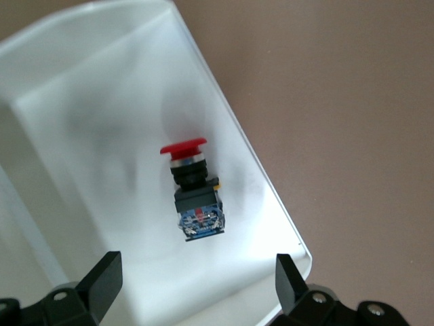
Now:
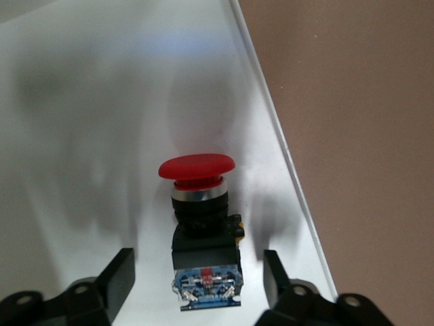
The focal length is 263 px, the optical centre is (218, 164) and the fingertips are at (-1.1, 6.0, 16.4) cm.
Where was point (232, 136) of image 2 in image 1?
[206, 127]
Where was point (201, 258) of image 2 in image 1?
[194, 203]
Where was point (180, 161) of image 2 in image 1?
[172, 144]
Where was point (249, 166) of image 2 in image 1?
[220, 147]
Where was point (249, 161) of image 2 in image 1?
[219, 143]
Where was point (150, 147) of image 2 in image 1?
[152, 142]
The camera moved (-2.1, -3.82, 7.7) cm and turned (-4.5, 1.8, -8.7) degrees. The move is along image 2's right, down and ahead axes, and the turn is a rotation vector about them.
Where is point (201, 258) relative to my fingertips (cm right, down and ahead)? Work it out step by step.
In image 1: (194, 203)
Lens distortion: small
Without the rotation = (194, 203) rotated by (4.5, -1.8, 8.7) degrees = (182, 178)
Shift in y = 178 − 258 = -80 px
Pixels from centre = 178 − 164 = 14 px
Depth = (focal length × move down − pixels from centre × move ahead) / shift = (263 × (-3.82) − 14 × 7.7) / (-80) = (-1004.66 − 107.8) / (-80) = -1112.46 / (-80) = 13.9 cm
Right of the camera = (x − centre x) × depth / focal length = (201 − 218) × 13.9 / 263 = -0.9 cm
Down from the camera = (y − centre y) × depth / focal length = (258 − 164) × 13.9 / 263 = 5.0 cm
Offset = (right, down, depth) − fingertips = (-0.9, 5.0, 13.9) − (-1.1, 6.0, 16.4) = (0.2, -1.0, -2.5) cm
Is that point where the fingertips would close? maybe
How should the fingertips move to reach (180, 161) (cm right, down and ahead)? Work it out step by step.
In image 1: (172, 144)
Lens distortion: small
Without the rotation = (172, 144) rotated by (4.5, -1.8, 8.7) degrees = (168, 115)
Shift in y = 115 − 161 = -46 px
Pixels from centre = 115 − 164 = -49 px
Depth = (focal length × move down − pixels from centre × move ahead) / shift = (263 × (-3.82) − (-49) × 7.7) / (-46) = (-1004.66 − (-377.3)) / (-46) = -627.36 / (-46) = 13.6 cm
Right of the camera = (x − centre x) × depth / focal length = (180 − 218) × 13.6 / 263 = -2.0 cm
Down from the camera = (y − centre y) × depth / focal length = (161 − 164) × 13.6 / 263 = -0.2 cm
Offset = (right, down, depth) − fingertips = (-2.0, -0.2, 13.6) − (-1.1, 6.0, 16.4) = (-0.9, -6.2, -2.8) cm
Is that point where the fingertips would close? no
